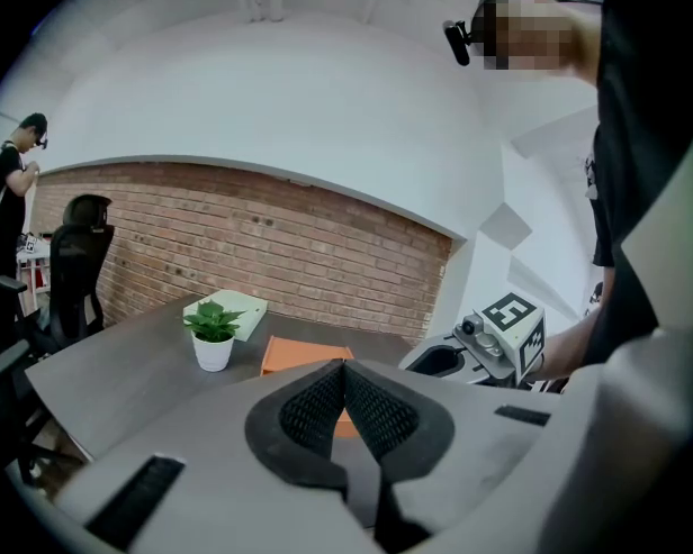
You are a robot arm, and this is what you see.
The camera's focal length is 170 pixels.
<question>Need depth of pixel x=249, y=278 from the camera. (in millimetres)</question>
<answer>It's about 796 mm away.</answer>
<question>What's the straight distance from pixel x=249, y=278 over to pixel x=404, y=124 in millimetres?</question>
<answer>I'd say 1179 mm.</answer>
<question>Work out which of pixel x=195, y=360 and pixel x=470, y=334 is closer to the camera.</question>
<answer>The nearer one is pixel x=470, y=334.</answer>
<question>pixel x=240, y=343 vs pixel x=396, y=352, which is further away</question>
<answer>Pixel x=396, y=352 is further.</answer>
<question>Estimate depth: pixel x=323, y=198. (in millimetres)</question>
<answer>827 mm.</answer>
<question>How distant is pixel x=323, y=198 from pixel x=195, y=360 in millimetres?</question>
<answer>I get 850 mm.</answer>
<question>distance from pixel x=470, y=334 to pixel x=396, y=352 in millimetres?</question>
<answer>Approximately 653 mm.</answer>
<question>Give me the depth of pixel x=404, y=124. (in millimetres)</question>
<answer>725 mm or so.</answer>
